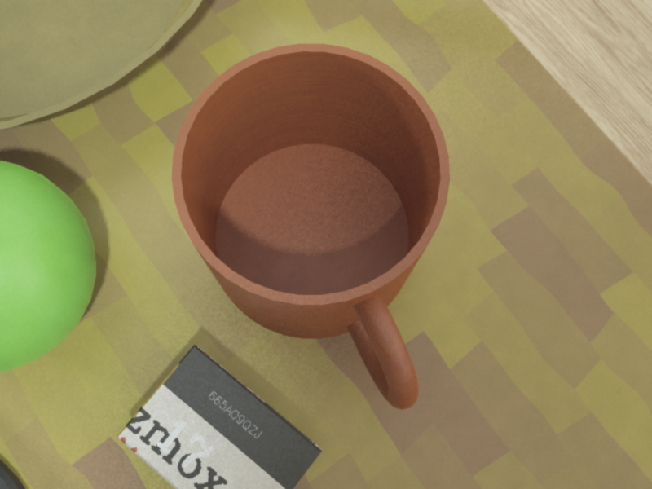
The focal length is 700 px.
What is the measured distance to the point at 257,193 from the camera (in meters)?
0.304

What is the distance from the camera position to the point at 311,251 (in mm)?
298

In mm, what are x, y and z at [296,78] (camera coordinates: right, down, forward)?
(-11, -59, 252)

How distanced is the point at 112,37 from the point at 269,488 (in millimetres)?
210

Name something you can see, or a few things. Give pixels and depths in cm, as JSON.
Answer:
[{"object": "mug", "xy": [315, 196], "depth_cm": 30.4}]

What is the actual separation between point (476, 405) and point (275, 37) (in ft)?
0.616

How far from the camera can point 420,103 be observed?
23.0 cm

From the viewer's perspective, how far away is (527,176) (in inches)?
12.30

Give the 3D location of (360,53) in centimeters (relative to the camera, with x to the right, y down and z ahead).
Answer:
(1.2, -6.4, 23.4)

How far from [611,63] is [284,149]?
90.5 cm

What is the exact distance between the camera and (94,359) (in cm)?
28.9

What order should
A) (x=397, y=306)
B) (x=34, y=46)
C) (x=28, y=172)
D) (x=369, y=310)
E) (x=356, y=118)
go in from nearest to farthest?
1. (x=369, y=310)
2. (x=28, y=172)
3. (x=356, y=118)
4. (x=397, y=306)
5. (x=34, y=46)

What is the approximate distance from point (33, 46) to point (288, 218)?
0.142m

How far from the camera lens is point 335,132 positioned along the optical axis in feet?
0.969

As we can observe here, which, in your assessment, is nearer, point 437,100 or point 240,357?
point 240,357

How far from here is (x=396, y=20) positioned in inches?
13.04

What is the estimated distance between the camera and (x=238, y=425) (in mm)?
255

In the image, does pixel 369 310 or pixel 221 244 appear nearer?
pixel 369 310
